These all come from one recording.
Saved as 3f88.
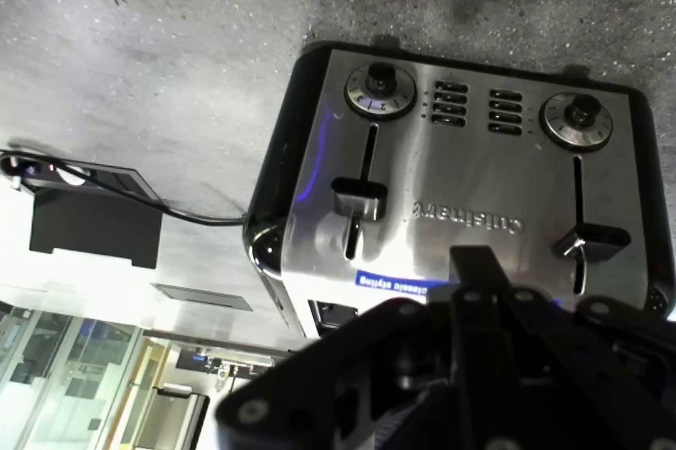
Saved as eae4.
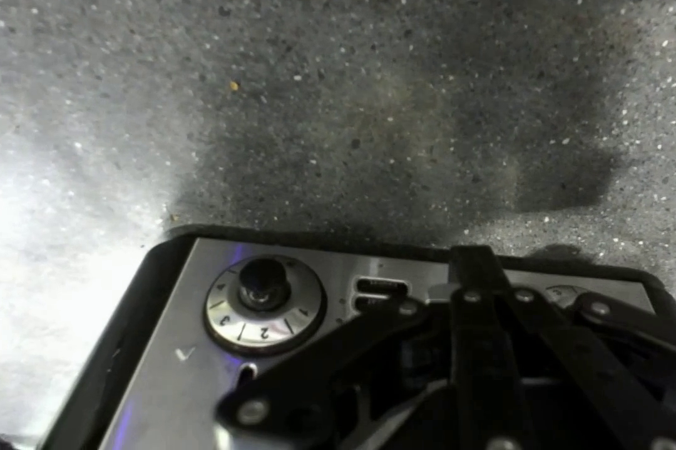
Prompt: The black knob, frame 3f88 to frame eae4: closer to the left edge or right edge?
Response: left edge

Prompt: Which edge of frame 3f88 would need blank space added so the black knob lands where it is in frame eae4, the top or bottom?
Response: top

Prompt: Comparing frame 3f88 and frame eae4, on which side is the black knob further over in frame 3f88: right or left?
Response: right

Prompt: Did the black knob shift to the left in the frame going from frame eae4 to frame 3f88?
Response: no

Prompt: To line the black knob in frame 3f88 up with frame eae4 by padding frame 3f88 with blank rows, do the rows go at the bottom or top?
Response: top

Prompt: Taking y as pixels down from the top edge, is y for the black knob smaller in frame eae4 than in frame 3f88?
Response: no

